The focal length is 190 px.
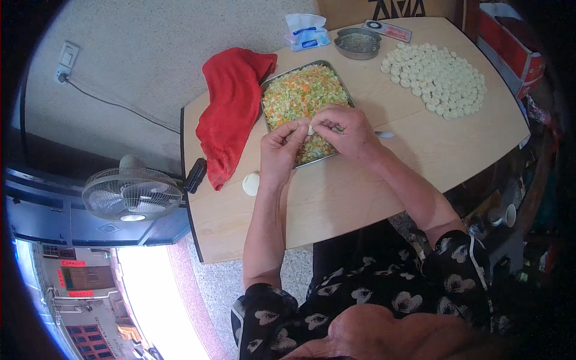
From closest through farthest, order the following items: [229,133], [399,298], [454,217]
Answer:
[399,298], [454,217], [229,133]

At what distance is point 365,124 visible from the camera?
0.25 meters

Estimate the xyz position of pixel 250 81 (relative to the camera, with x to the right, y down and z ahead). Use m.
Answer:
(-0.097, -0.255, 0.425)

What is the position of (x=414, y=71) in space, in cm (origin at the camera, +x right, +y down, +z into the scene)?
(32.4, -27.8, 33.1)

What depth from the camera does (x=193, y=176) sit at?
493 millimetres

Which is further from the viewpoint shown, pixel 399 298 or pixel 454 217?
pixel 454 217

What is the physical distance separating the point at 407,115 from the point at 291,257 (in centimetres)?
102.7

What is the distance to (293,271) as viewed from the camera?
1089 mm

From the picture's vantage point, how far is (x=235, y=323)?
26.8cm

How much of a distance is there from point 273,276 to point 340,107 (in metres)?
0.35

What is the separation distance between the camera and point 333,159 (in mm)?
385

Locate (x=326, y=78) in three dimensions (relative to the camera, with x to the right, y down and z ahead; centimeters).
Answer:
(9.0, -23.4, 38.0)

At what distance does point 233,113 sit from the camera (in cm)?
44.4

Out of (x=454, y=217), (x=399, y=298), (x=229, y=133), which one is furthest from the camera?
(x=229, y=133)

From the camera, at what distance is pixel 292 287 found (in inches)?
42.49

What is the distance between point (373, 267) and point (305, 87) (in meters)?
0.46

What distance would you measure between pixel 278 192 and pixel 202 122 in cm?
35.2

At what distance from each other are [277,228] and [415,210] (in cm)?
27.4

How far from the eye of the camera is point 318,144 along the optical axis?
393mm

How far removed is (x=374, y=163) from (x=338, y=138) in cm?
7.2

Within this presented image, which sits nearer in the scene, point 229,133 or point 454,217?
point 454,217

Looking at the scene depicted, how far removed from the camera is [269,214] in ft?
1.10
